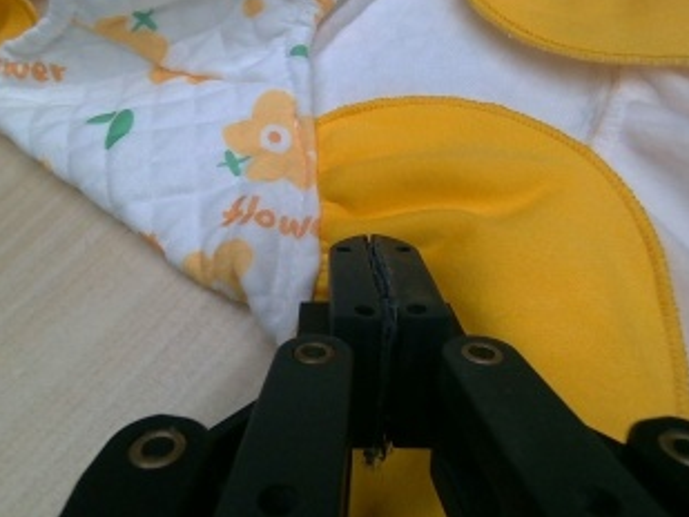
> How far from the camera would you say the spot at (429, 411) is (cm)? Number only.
7.7
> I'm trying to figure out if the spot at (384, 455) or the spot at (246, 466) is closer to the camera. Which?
spot at (246, 466)
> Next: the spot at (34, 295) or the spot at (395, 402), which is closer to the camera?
spot at (395, 402)
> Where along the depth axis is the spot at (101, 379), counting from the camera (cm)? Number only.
10.9
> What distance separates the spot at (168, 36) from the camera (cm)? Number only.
13.8
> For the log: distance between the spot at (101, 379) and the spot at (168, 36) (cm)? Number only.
9.7
